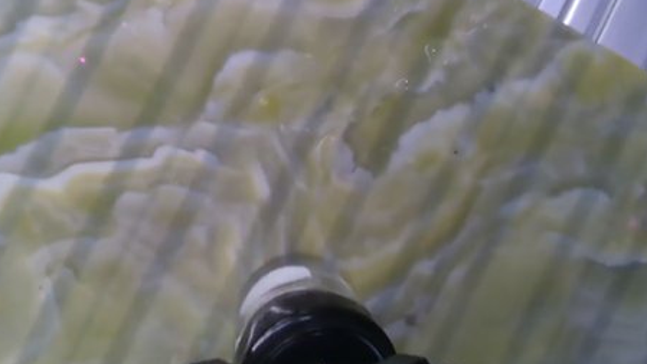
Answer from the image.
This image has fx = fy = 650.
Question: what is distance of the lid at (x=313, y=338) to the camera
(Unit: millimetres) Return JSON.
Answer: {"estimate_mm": 214}

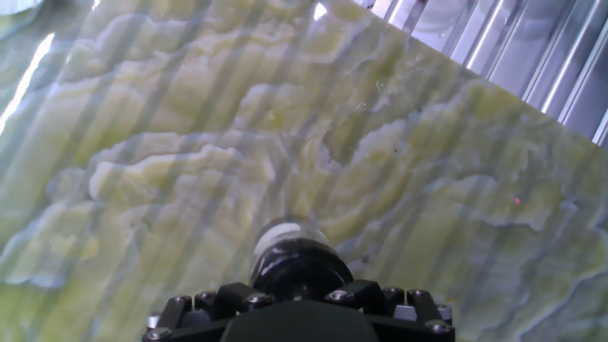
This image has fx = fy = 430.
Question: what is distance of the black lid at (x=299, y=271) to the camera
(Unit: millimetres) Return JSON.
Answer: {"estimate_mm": 216}

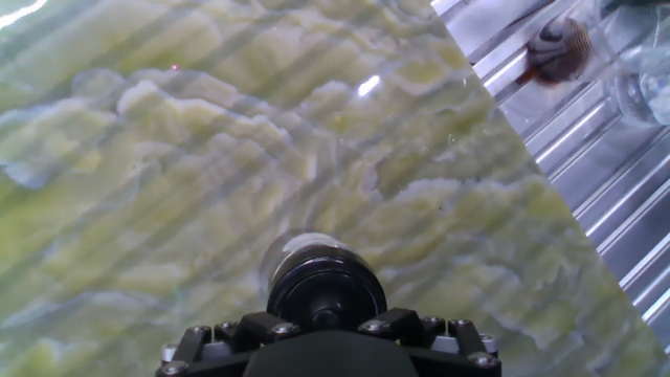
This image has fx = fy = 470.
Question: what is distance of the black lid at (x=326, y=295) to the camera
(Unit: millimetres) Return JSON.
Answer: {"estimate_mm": 221}

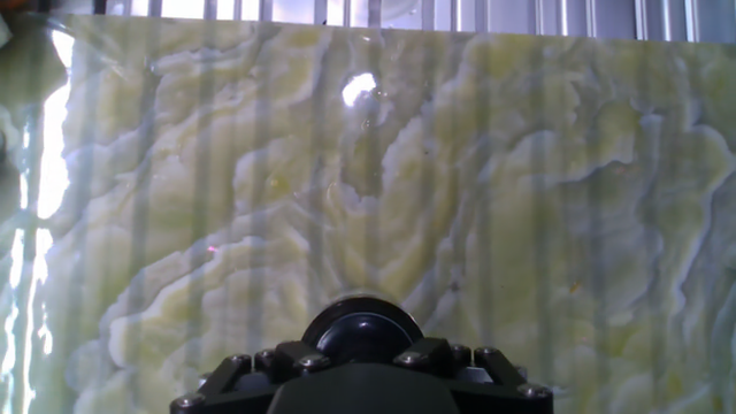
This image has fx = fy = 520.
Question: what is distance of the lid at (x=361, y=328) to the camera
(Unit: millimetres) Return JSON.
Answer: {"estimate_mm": 223}

